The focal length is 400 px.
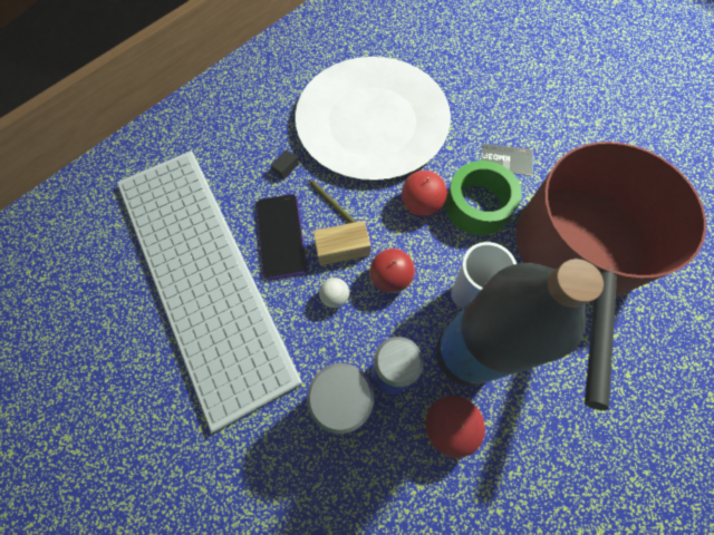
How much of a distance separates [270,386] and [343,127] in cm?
44.9

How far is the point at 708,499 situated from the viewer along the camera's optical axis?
0.49 metres

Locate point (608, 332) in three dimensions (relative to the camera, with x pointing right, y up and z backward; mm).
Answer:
(276, -72, -435)

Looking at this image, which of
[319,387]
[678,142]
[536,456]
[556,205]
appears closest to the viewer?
[319,387]

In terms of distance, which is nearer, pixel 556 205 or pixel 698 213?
pixel 698 213

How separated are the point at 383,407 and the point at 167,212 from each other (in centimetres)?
44.3

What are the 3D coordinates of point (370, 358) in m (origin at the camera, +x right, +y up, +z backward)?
(0.020, -0.128, -0.557)

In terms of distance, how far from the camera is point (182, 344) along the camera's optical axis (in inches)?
21.75

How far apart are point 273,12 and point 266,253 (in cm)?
51.5

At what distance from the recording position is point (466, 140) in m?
0.69

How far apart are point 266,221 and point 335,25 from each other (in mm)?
459

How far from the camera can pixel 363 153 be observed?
0.68m

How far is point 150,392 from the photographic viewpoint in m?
0.54

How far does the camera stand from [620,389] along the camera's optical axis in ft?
1.76

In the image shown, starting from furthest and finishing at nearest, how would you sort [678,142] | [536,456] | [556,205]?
[678,142], [556,205], [536,456]

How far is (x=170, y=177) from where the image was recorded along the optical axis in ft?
2.13

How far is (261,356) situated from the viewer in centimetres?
54.3

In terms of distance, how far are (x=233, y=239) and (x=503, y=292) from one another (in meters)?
0.43

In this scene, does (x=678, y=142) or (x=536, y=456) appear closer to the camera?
(x=536, y=456)

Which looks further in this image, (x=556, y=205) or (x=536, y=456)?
(x=556, y=205)

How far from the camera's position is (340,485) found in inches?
19.67

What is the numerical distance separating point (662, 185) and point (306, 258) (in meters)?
0.52

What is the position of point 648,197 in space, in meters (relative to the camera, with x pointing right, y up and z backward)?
(0.428, 0.102, -0.582)
